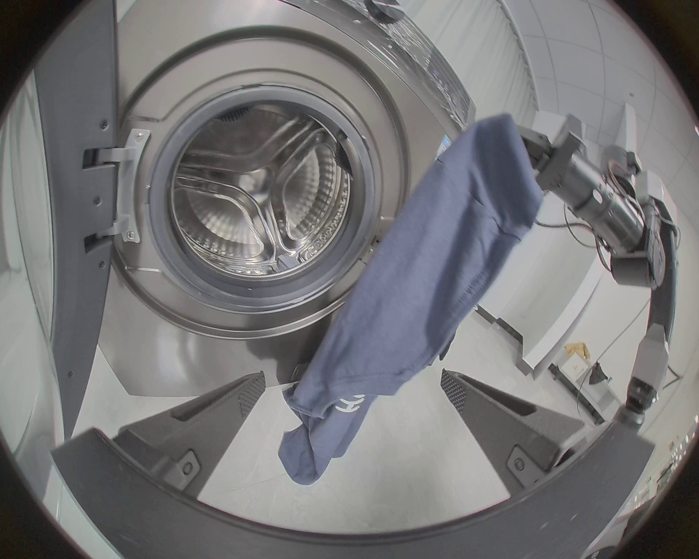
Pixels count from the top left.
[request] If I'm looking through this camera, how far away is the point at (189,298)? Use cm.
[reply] Depth: 21.6 centimetres.
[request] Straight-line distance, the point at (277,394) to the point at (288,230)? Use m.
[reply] It's about 0.476 metres.
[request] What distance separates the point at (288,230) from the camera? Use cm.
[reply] It's 54.2 centimetres away.
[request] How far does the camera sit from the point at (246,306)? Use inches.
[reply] 10.7 inches from the camera.
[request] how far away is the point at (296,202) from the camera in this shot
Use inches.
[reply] It's roughly 19.9 inches from the lens.
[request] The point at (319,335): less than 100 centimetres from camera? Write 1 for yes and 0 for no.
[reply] 1
